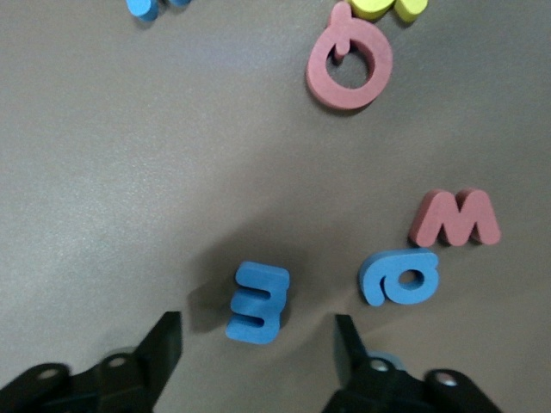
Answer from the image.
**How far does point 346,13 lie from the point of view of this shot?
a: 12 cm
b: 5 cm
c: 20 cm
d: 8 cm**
a: 12 cm

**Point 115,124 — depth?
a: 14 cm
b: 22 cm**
a: 14 cm

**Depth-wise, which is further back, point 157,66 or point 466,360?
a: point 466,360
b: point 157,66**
a: point 466,360

